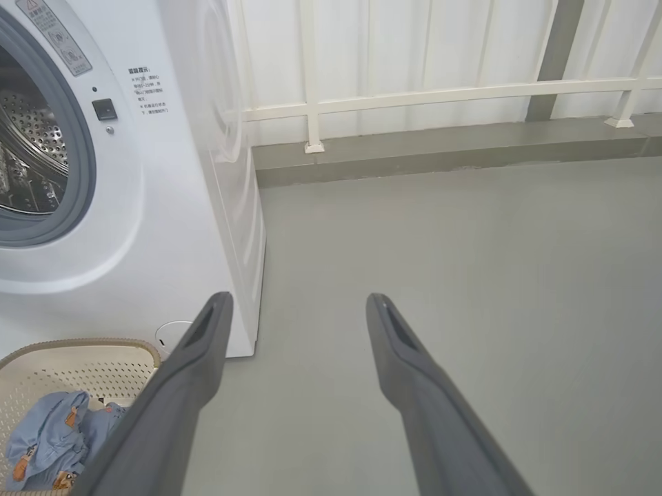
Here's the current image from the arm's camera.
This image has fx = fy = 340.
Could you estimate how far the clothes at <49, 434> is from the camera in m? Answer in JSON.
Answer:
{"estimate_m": 0.373}
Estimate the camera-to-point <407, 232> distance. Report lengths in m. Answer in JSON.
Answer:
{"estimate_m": 0.881}
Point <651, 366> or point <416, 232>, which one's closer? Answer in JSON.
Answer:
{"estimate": "point <651, 366>"}
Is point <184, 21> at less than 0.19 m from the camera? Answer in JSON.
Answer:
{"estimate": false}
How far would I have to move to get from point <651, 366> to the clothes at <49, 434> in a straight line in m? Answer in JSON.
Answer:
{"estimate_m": 0.867}
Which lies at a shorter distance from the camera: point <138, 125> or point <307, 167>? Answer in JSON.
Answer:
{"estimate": "point <138, 125>"}
